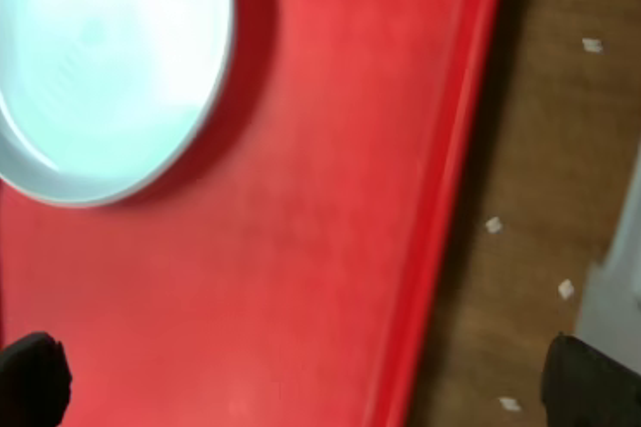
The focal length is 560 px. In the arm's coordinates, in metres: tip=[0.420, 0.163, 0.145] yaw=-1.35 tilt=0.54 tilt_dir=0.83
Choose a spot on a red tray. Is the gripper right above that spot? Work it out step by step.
Red tray: at (228, 293)
Spot straight below the gripper: (417, 244)
Error right in the picture ≈ -0.093 m
Error up in the picture ≈ -0.030 m
Picture right, in the arm's axes = (cos(yaw), sin(yaw)) = (cos(-1.35), sin(-1.35)) = (0.219, -0.976)
Picture up, in the arm's axes = (-sin(yaw), cos(yaw)) = (0.976, 0.219)
Move = error right × picture right + error up × picture up = -0.093 × (0.219, -0.976) + (-0.030) × (0.976, 0.219) = (-0.050, 0.084) m
Goal = tip + move = (0.420, 0.163) + (-0.050, 0.084) = (0.370, 0.247) m
Length of the move = √((-0.050)² + 0.084²) = 0.098 m
Lined up (within 0.02 m)? 0.098 ≥ 0.02, so no
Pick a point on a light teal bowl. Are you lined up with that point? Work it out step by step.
Light teal bowl: at (90, 2)
Spot straight below the gripper: (417, 244)
Error right in the picture ≈ -0.173 m
Error up in the picture ≈ 0.119 m
Picture right, in the arm's axes = (cos(yaw), sin(yaw)) = (cos(-1.35), sin(-1.35)) = (0.219, -0.976)
Picture up, in the arm's axes = (-sin(yaw), cos(yaw)) = (0.976, 0.219)
Move = error right × picture right + error up × picture up = -0.173 × (0.219, -0.976) + 0.119 × (0.976, 0.219) = (0.078, 0.195) m
Goal = tip + move = (0.420, 0.163) + (0.078, 0.195) = (0.498, 0.358) m
Length of the move = √(0.078² + 0.195²) = 0.210 m
Lined up (within 0.02 m)? 0.210 ≥ 0.02, so no
